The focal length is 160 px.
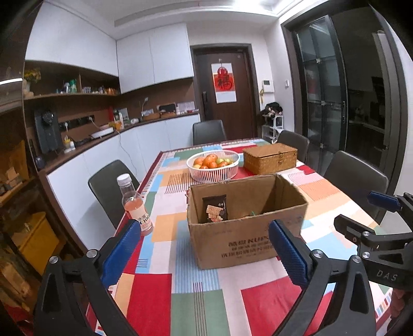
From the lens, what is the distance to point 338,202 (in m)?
0.422

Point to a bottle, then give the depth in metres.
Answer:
(134, 204), 0.410 metres

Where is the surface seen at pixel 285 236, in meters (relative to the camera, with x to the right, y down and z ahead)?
(0.052, 0.039, 0.088)

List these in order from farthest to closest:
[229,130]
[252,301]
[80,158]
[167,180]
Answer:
[229,130]
[80,158]
[167,180]
[252,301]

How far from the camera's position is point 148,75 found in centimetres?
167.1

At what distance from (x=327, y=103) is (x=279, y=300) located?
1836mm

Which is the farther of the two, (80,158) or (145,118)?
(145,118)

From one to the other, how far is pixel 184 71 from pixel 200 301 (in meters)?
2.163

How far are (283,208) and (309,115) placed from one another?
1.870 meters

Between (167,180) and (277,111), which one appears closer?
(167,180)

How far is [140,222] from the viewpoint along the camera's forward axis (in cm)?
42.8

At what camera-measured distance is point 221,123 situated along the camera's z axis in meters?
1.842

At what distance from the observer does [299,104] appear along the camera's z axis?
1.638 m

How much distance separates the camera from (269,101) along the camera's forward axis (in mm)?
2211

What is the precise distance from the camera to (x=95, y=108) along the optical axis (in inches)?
61.58

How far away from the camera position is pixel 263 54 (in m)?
1.869

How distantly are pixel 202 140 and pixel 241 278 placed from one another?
5.399 ft

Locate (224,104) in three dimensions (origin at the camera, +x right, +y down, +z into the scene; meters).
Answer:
(0.310, -1.150, 2.368)
